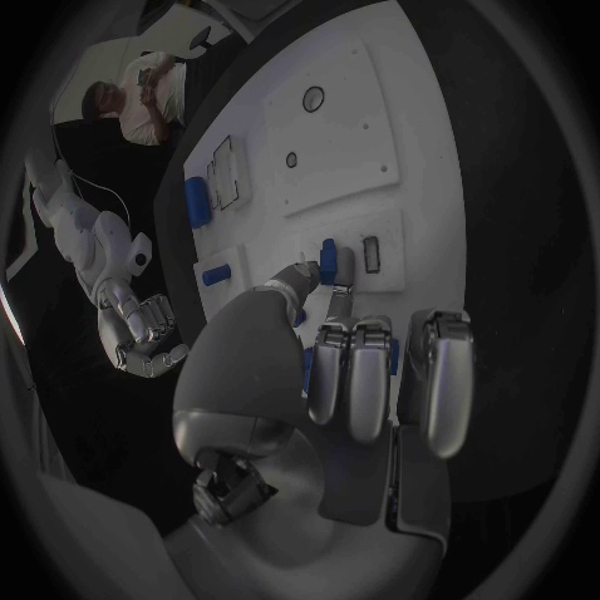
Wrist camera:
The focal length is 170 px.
The peg located at <328, 259> is at a depth of 127 mm.
Relative to the camera, the spot at pixel <342, 239> sits at a depth of 128 mm.
Behind the spot at pixel <434, 186>, at a greater camera distance, sits the spot at pixel <214, 251>, by 155 mm.
The actual distance between the peg located at <328, 259> and the spot at pixel <315, 202> is close to 40 mm.
From where the picture was taken, the spot at pixel <315, 202> is about 131 mm away.
The spot at pixel <290, 118> lies at roughly 120 mm from the camera.
From the lens, the spot at pixel <352, 170> is about 109 mm away.
The spot at pixel <247, 236> appears at a camera distance of 193 mm.
